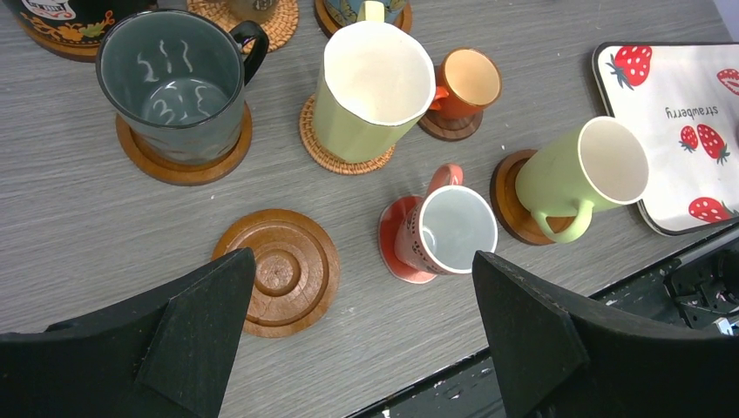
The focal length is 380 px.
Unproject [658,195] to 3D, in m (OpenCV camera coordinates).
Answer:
(0.371, -0.018, 0.478)

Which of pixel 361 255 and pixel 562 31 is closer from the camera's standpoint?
pixel 361 255

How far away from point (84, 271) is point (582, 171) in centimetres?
40.9

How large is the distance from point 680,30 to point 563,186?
46.7 cm

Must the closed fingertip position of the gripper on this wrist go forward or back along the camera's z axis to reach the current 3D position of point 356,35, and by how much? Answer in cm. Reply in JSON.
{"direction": "forward", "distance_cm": 11.7}

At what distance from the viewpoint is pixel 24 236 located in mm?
284

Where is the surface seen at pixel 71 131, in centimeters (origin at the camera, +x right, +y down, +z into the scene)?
(-24.7, -6.5, 30.9)

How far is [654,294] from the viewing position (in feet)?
1.463

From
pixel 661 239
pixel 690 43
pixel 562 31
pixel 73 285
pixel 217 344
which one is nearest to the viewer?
pixel 217 344

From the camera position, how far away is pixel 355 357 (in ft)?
1.095

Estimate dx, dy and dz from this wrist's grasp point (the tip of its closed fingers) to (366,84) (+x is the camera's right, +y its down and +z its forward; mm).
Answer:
(1, -106, 113)

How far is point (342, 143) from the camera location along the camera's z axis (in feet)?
0.990

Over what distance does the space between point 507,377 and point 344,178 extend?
277 millimetres

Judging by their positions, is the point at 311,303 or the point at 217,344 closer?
the point at 217,344

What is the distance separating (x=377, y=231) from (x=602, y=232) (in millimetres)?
282

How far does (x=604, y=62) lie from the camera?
50.1cm

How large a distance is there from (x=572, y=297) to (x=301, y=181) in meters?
0.291

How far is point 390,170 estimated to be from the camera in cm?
38.4

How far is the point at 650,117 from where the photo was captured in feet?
1.669

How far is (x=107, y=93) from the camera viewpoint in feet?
0.770

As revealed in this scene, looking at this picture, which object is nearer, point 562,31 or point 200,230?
point 200,230

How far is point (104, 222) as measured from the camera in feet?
0.989

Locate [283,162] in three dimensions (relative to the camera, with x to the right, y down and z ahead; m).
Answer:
(-0.081, -0.045, 0.354)

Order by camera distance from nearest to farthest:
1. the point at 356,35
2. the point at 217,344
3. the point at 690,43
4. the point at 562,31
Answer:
1. the point at 217,344
2. the point at 356,35
3. the point at 562,31
4. the point at 690,43

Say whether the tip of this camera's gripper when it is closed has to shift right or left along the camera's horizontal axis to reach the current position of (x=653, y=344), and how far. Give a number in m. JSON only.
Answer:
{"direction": "right", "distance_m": 0.045}

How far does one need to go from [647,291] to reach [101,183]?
582mm

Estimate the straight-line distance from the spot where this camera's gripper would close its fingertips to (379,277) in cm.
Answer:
21.2
